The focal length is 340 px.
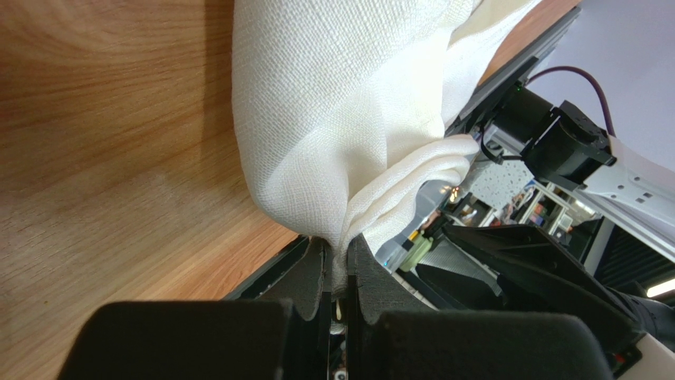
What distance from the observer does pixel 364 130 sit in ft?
0.458

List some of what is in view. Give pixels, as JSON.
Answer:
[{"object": "napkin", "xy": [332, 119]}]

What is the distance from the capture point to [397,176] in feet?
0.522

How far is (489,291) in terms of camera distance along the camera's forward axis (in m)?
0.277

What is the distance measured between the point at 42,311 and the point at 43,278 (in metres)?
0.014

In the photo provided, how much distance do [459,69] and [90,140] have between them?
8.34 inches

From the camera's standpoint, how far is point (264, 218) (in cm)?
16.3

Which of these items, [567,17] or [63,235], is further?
[567,17]

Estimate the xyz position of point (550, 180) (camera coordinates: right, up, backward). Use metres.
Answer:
(0.273, 0.017, -0.447)

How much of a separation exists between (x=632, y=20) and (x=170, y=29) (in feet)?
2.556

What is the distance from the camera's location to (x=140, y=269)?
0.373 ft

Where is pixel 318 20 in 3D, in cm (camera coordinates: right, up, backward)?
(-0.6, 4.2, -8.3)

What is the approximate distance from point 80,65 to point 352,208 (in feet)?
0.316

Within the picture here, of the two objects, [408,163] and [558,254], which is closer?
[408,163]

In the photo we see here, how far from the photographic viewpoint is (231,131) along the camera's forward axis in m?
0.104

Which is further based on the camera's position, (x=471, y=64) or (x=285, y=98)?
(x=471, y=64)

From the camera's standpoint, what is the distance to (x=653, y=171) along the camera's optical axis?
403 millimetres

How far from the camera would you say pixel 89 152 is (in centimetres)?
7.3
